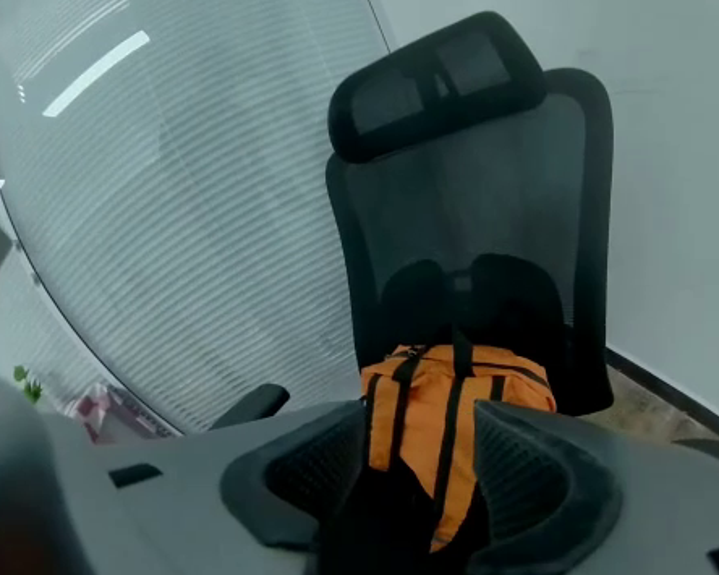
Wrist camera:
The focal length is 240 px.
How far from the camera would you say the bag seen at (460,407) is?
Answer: About 192 millimeters.
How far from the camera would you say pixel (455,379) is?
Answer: About 210 millimeters.
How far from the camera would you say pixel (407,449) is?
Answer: About 235 millimeters.
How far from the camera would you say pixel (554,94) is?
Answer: About 225 millimeters.
